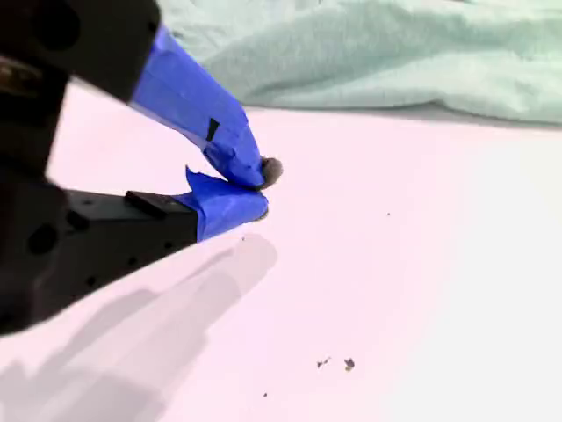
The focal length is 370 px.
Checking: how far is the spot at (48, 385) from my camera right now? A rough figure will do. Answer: About 5 inches
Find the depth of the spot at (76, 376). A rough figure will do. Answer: About 5 inches
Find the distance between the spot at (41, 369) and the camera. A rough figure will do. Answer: About 5 inches
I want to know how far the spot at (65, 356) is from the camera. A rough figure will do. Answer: About 5 inches
